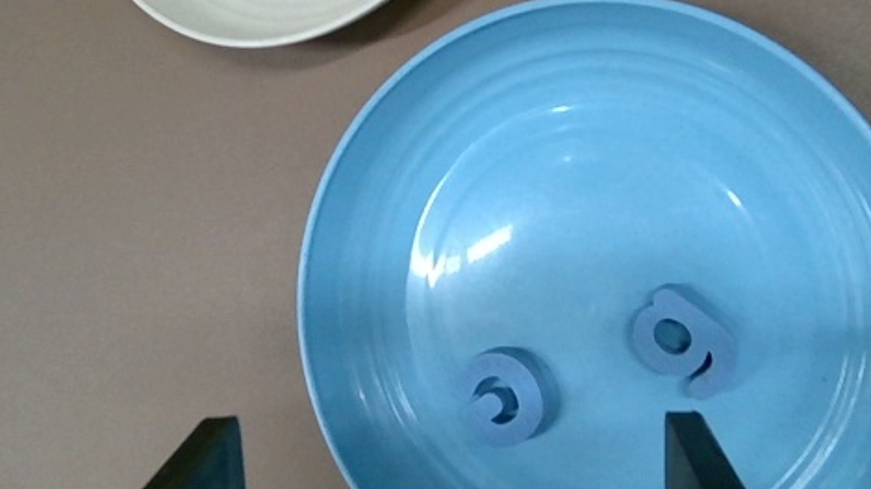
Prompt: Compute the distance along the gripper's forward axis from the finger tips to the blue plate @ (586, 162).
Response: Approximately 7.6 cm

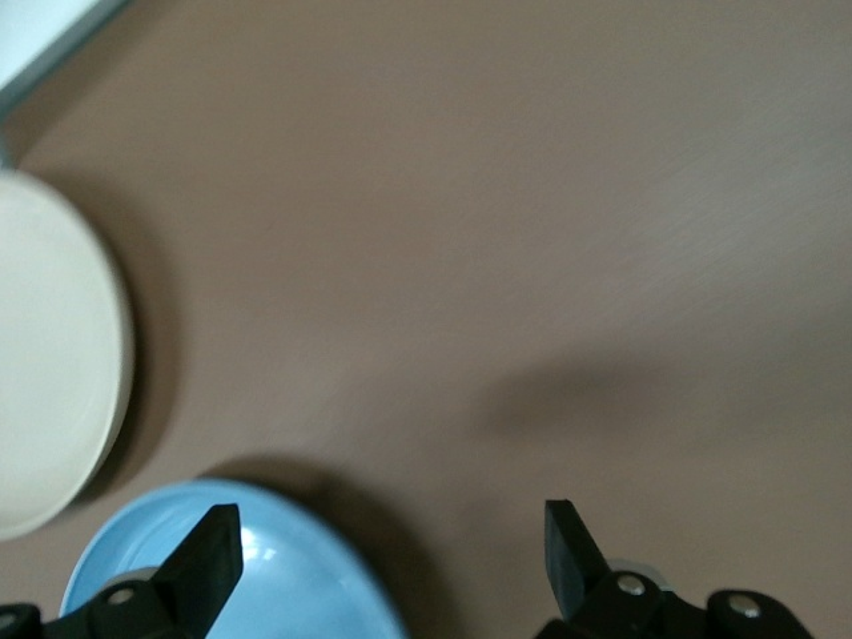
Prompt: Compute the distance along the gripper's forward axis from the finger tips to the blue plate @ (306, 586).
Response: Approximately 6.5 cm

